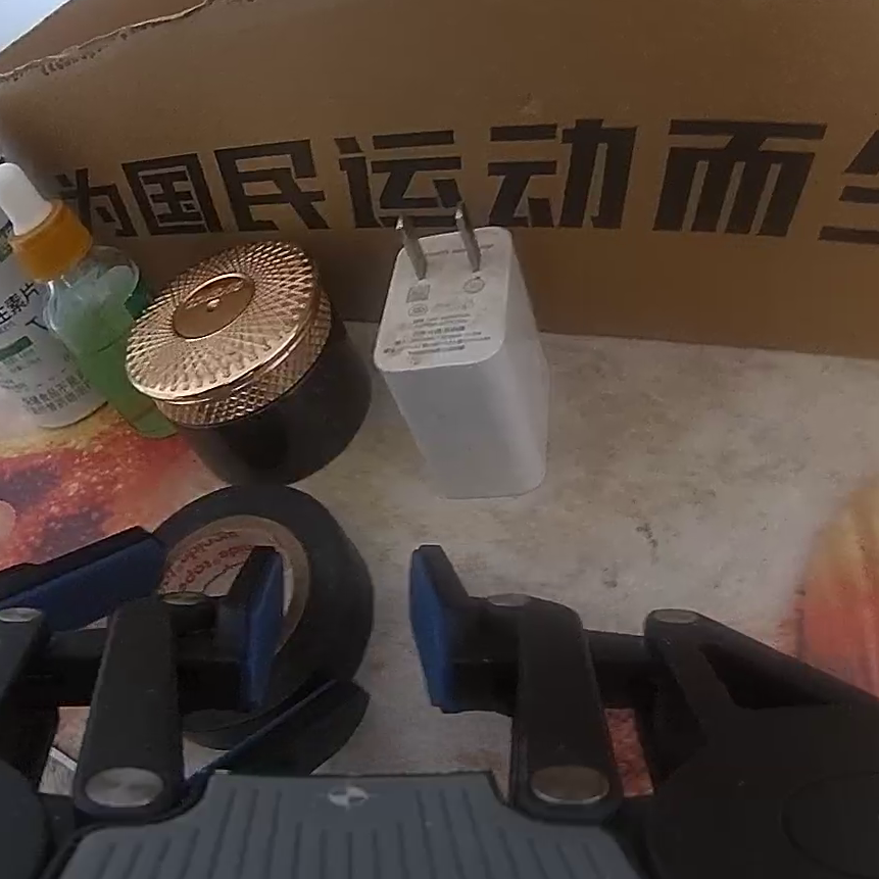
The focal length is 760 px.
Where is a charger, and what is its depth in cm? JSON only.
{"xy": [458, 354], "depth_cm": 14.6}
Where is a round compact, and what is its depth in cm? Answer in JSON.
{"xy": [243, 354], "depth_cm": 17.7}
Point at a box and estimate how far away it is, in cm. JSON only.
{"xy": [742, 50], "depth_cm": 11.4}
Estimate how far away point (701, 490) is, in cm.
15.6
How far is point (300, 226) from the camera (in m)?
0.208
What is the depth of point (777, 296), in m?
0.157
